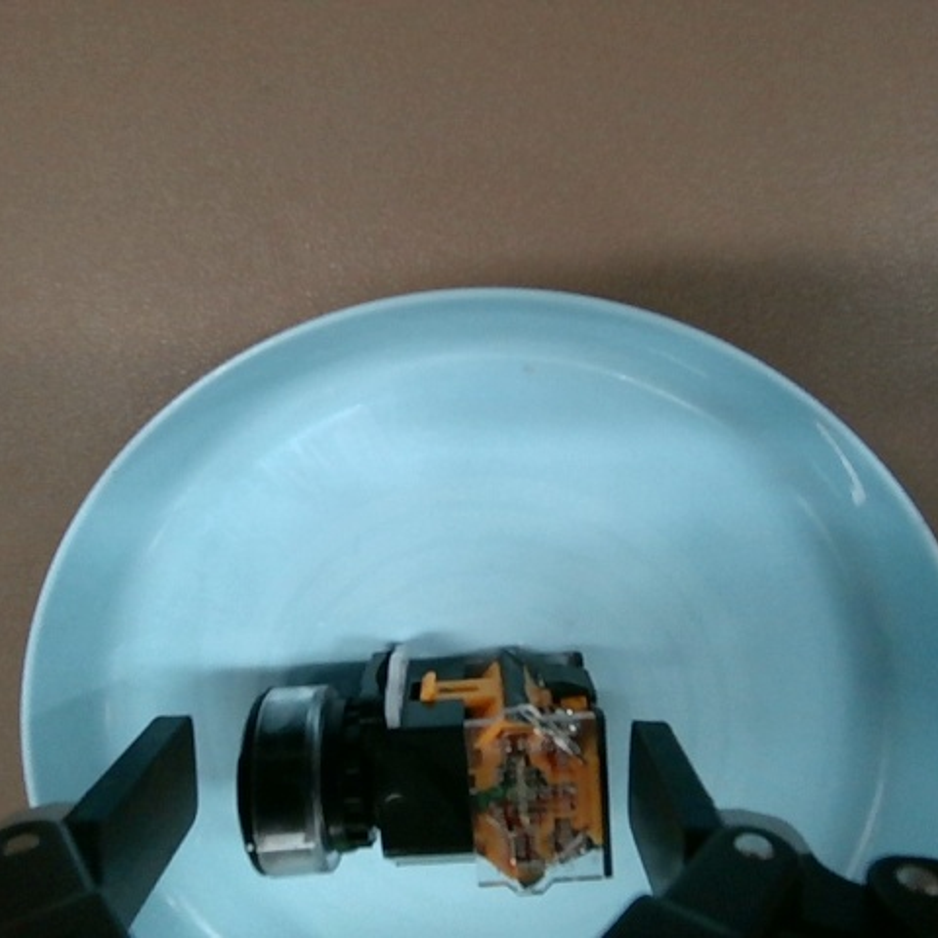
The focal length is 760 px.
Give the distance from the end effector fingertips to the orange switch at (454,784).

3.1 centimetres

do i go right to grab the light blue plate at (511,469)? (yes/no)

Yes

